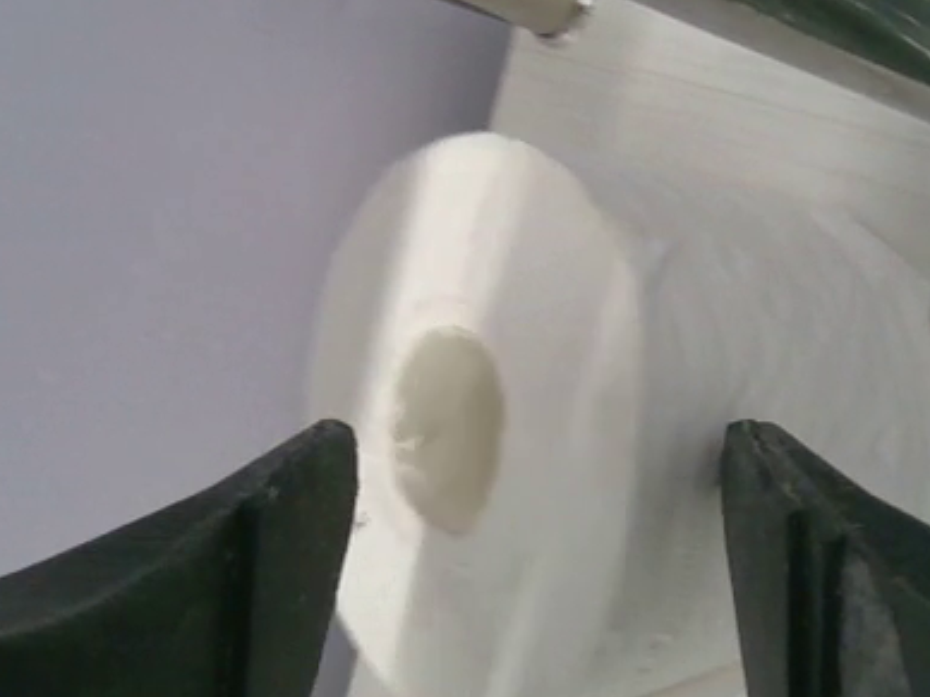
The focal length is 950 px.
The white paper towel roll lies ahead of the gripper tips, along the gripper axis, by 1.4 centimeters.
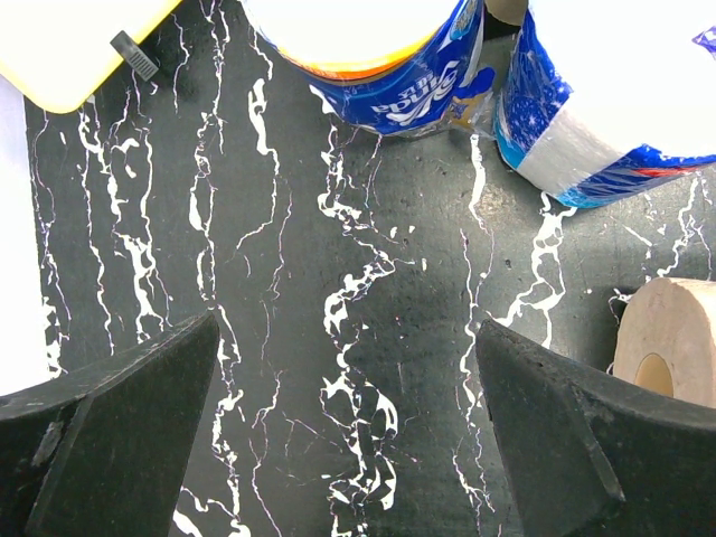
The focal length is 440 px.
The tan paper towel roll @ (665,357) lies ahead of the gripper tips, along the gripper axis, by 1.7 centimeters.
